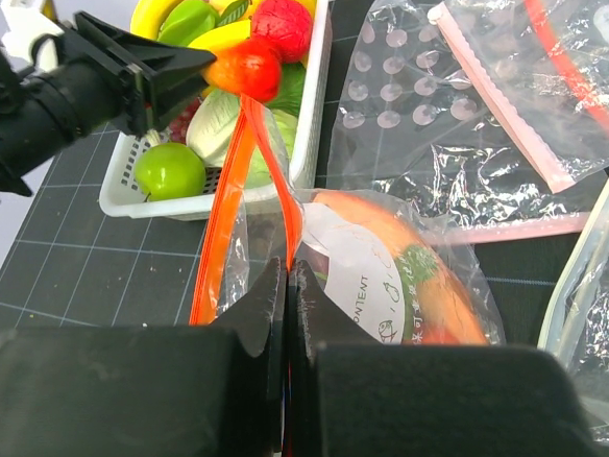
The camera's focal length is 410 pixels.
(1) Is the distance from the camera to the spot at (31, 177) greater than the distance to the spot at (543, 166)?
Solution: yes
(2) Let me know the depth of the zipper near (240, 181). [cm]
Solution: 19.2 centimeters
